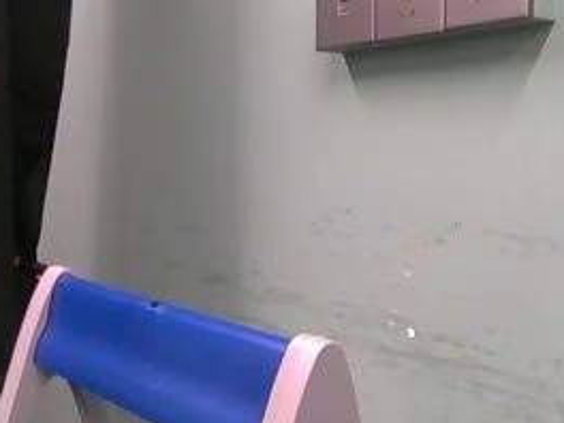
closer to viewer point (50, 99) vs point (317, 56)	Point (317, 56)
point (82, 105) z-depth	1.42 meters
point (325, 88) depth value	0.96 meters
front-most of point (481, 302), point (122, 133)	Point (481, 302)
